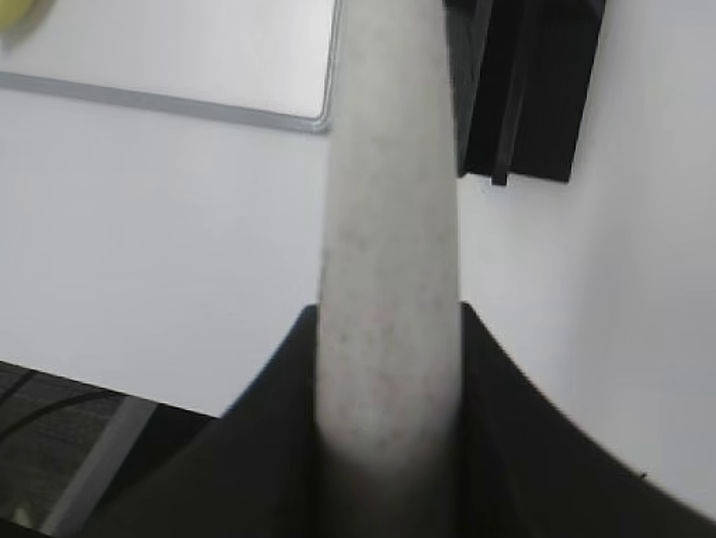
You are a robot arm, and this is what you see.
Question: How far off is point <565, 35> from whoever took this picture?
Answer: Approx. 311 mm.

Question: Please identify which of point <513, 528> and point <107, 200> is nearest the camera.
Answer: Point <513, 528>.

Question: For this image, determine the depth of point <668, 337>.
Answer: Approx. 335 mm.

